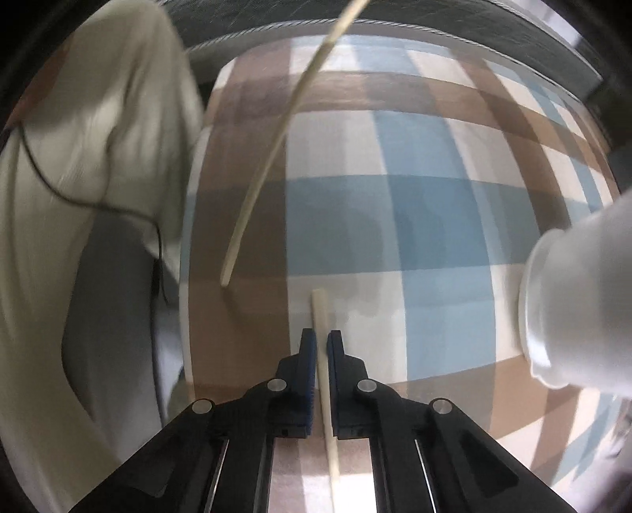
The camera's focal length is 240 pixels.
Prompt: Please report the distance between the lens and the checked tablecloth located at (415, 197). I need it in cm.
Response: Roughly 14.5 cm

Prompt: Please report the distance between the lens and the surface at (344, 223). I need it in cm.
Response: Roughly 14.3 cm

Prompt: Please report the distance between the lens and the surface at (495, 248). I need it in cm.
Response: Roughly 13.8 cm

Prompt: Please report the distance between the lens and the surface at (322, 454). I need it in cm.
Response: Roughly 11.8 cm

